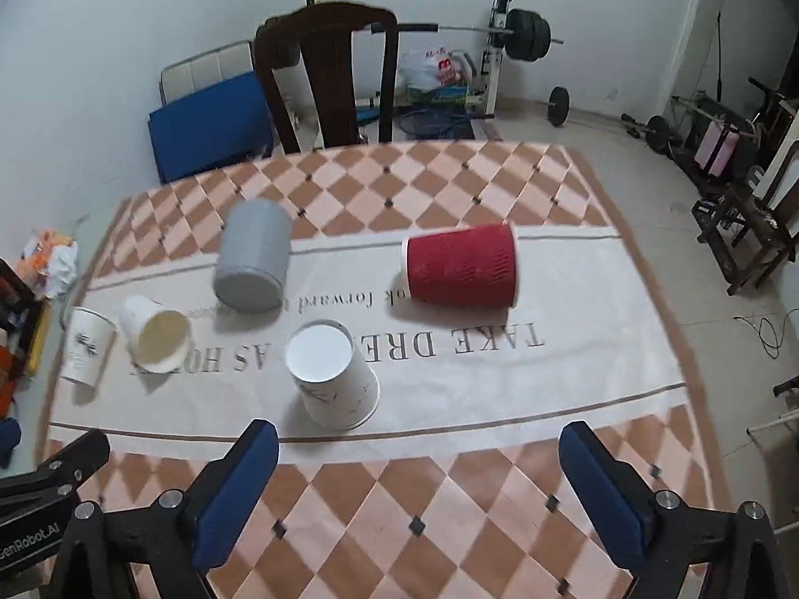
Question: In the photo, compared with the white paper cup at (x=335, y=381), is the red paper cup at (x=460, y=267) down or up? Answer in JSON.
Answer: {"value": "up"}

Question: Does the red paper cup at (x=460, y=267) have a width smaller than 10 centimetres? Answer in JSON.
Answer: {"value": true}

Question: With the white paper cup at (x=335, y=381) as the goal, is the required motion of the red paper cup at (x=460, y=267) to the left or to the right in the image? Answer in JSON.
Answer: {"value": "left"}

